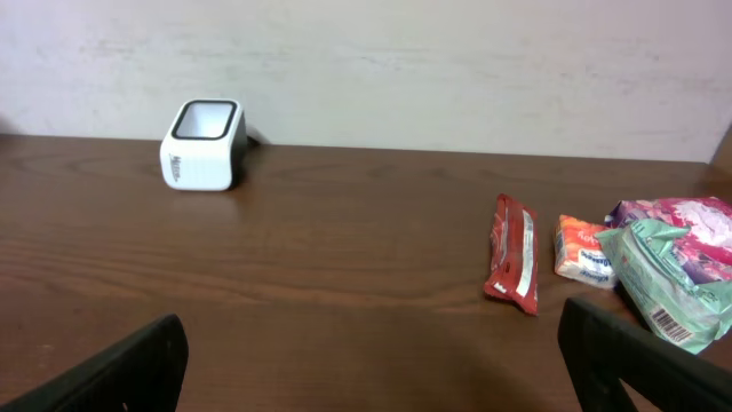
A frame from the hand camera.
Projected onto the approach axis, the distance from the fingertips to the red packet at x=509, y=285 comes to 191 mm.
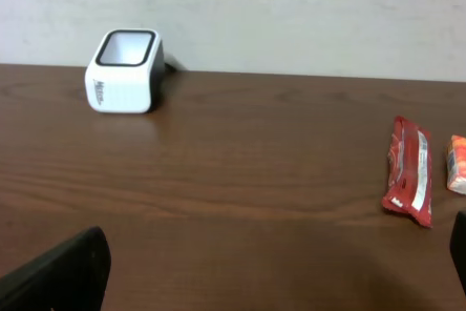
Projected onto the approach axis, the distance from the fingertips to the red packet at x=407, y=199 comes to 193 mm.
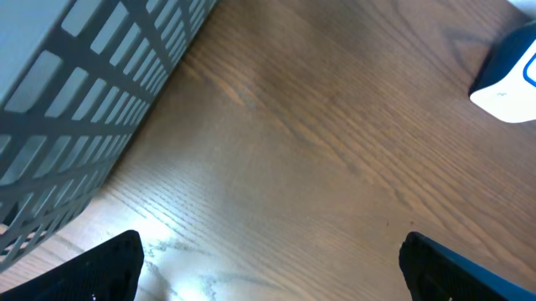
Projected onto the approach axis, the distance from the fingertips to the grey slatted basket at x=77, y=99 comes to 68 mm.
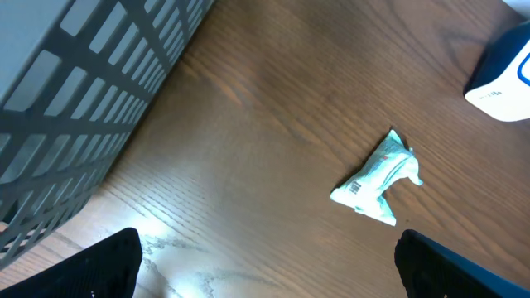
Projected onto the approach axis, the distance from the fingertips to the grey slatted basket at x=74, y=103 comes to 68 mm.
